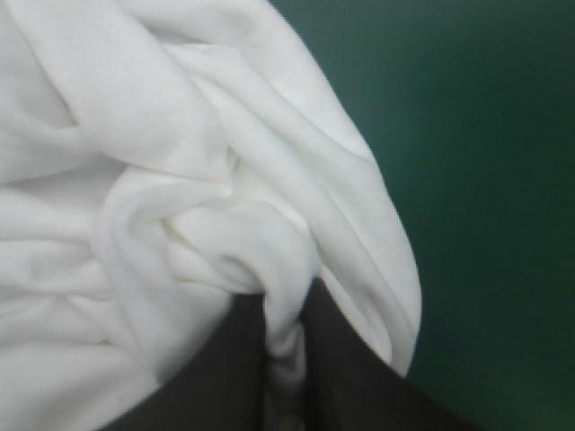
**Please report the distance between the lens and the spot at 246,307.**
~0.097 m

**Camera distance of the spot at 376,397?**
~0.066 m

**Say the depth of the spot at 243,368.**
~0.075 m

